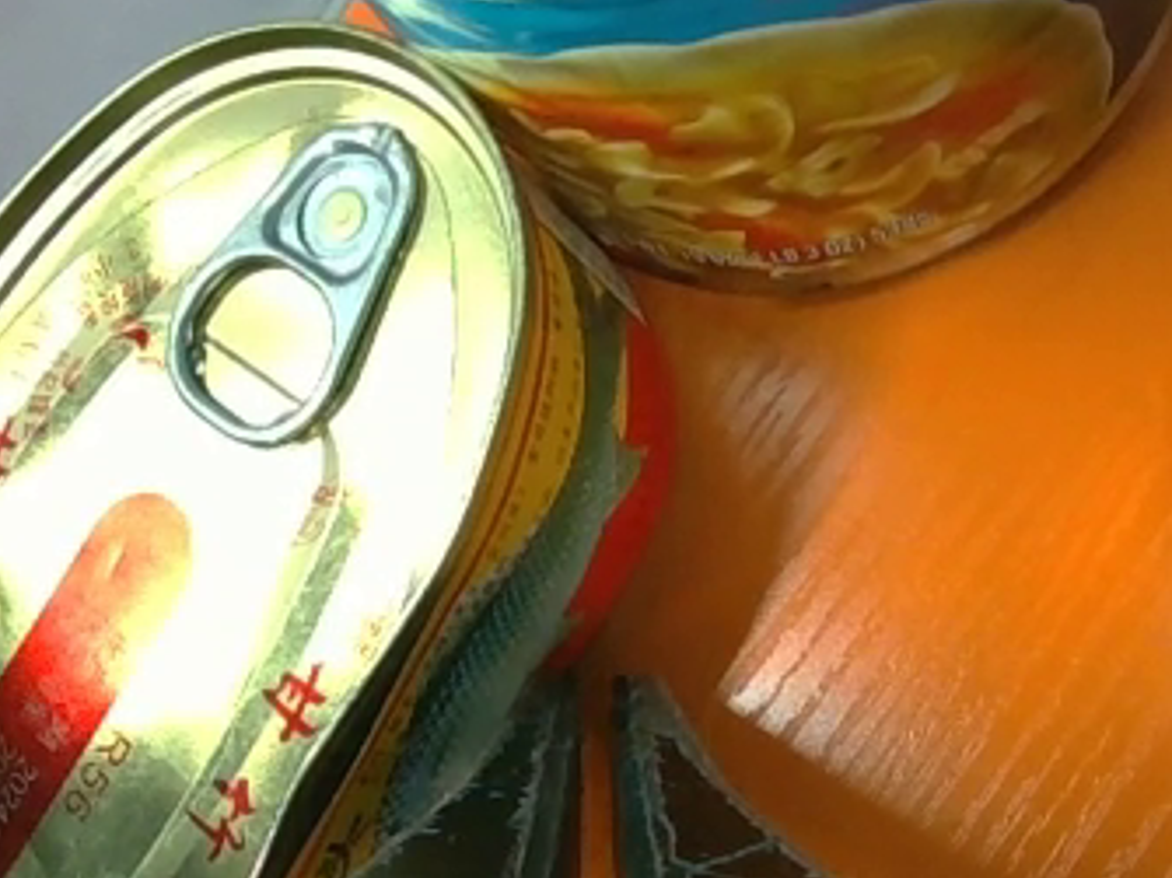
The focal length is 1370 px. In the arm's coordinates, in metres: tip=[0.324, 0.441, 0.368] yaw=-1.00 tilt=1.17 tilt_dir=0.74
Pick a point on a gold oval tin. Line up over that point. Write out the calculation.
Gold oval tin: at (204, 508)
Where the gripper would land: (595, 721)
Error right in the image ~ -0.024 m
Error up in the image ~ 0.017 m
Image right, in the arm's axes = (cos(yaw), sin(yaw)) = (cos(-1.00), sin(-1.00)) = (0.540, -0.841)
Image up, in the arm's axes = (-sin(yaw), cos(yaw)) = (0.841, 0.540)
Move = error right * image right + error up * image up = -0.024 * (0.540, -0.841) + 0.017 * (0.841, 0.540) = (0.001, 0.029) m
Goal = tip + move = (0.324, 0.441) + (0.001, 0.029) = (0.325, 0.470) m
Length of the move = sqrt(0.001**2 + 0.029**2) = 0.029 m
Already lined up (within 0.02 m)? 0.029 >= 0.02, so no
